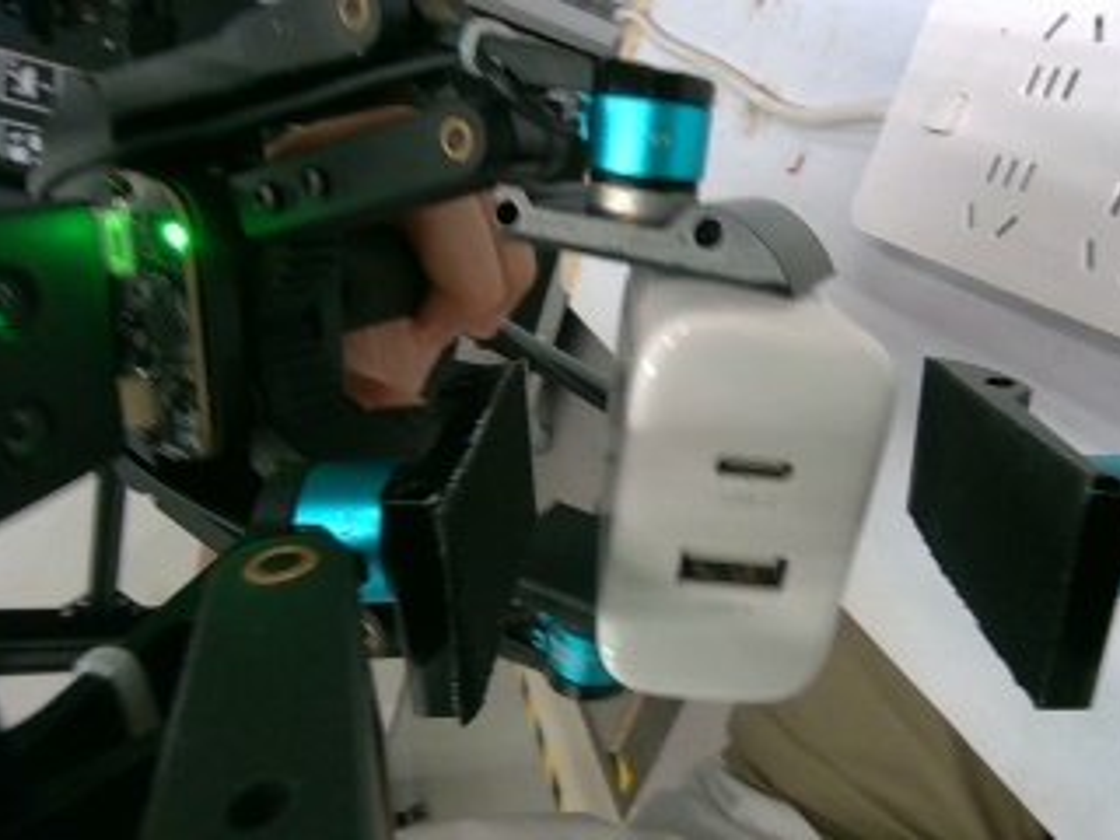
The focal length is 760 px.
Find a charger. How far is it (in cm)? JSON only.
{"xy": [750, 407], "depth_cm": 6.7}
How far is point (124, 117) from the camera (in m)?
0.10
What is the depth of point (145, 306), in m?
0.10
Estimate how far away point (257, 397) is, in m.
0.12
